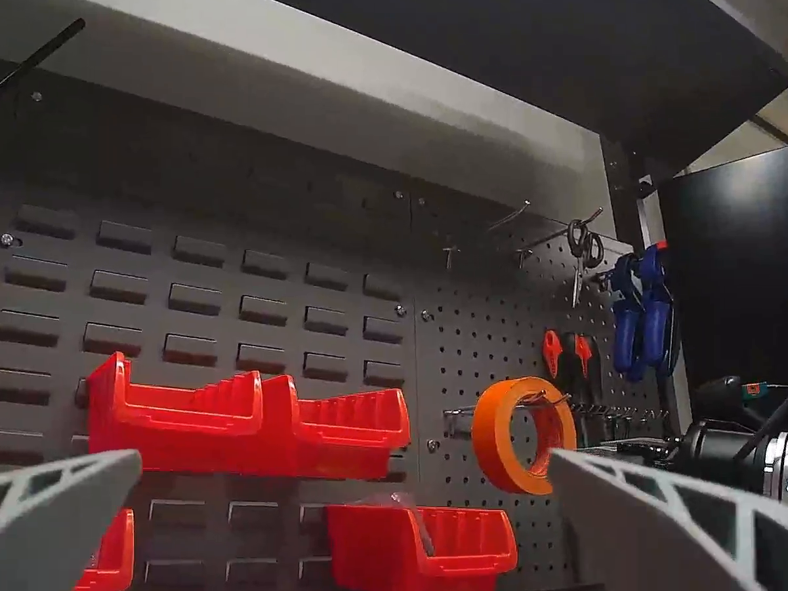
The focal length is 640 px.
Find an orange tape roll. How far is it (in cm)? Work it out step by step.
Pixel: (491, 428)
Edges: (523, 378), (523, 493)
Apparent size = 493 - 378 = 115 px
Actual size ≈ 11.4 cm
Distance = focal length · actual size / apparent size = 640 · 11.4 / 115 = 63.4 cm
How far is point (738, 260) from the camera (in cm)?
75.7
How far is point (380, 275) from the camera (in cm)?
74.5
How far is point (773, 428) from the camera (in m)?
0.485
